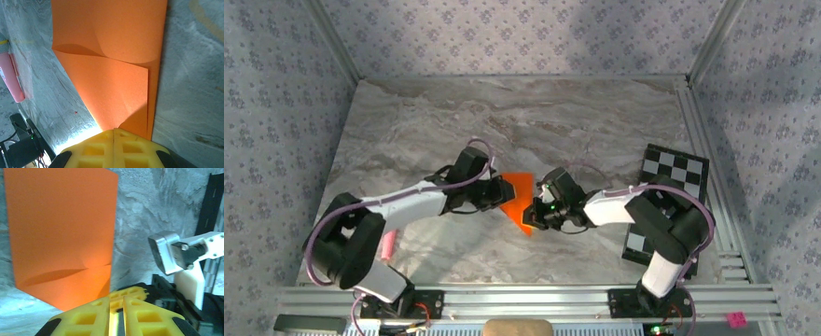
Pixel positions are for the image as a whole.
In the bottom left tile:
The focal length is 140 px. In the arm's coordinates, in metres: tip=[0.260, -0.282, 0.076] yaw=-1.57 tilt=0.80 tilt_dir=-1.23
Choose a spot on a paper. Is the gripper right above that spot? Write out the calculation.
Paper: pixel (63, 230)
Where the gripper would land: (72, 278)
Error right in the picture ≈ -0.006 m
Error up in the picture ≈ 0.047 m
Picture right, in the arm's axes = (cos(yaw), sin(yaw)) = (cos(-1.57), sin(-1.57)) = (0.001, -1.000)
Picture up, in the arm's axes = (-sin(yaw), cos(yaw)) = (1.000, 0.001)
Move = error right × picture right + error up × picture up = -0.006 × (0.001, -1.000) + 0.047 × (1.000, 0.001) = (0.047, 0.006) m
Goal = tip + move = (0.260, -0.282) + (0.047, 0.006) = (0.307, -0.276) m
Length of the move = √(0.047² + 0.006²) = 0.047 m
Lined up (within 0.02 m)? 0.047 ≥ 0.02, so no
